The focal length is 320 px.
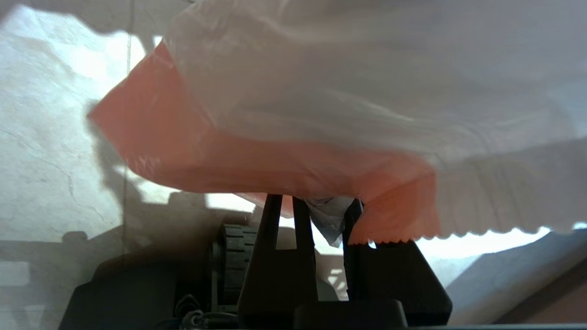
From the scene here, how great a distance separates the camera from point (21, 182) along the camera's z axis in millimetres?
401

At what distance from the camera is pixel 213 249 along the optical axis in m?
0.467

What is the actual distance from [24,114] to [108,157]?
0.096 metres

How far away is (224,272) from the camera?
42.4 centimetres

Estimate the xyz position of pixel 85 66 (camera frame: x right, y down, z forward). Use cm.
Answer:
(-21.8, -10.4, 32.7)

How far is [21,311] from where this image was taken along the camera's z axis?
22.34 inches

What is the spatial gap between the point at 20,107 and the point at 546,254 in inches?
44.06

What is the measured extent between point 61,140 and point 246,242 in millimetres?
268

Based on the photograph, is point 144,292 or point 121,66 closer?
point 121,66

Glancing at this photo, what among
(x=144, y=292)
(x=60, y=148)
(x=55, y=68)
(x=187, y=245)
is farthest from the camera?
(x=187, y=245)

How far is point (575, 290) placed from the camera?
877 mm

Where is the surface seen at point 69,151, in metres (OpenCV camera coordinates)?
(-0.280, -0.017, 0.387)

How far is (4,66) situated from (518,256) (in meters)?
1.040

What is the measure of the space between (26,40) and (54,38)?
0.025 metres

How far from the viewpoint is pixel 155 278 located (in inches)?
18.55

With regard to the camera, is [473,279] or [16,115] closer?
[16,115]

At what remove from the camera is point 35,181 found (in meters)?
0.404

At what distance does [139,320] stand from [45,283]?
0.836 ft

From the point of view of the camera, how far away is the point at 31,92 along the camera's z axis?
334mm

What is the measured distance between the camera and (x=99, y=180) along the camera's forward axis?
421 millimetres

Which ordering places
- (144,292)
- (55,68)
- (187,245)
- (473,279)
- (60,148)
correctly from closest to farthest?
(55,68) → (60,148) → (144,292) → (187,245) → (473,279)

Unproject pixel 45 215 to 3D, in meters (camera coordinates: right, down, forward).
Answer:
(-0.355, 0.072, 0.442)

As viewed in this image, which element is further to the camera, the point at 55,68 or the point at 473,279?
the point at 473,279
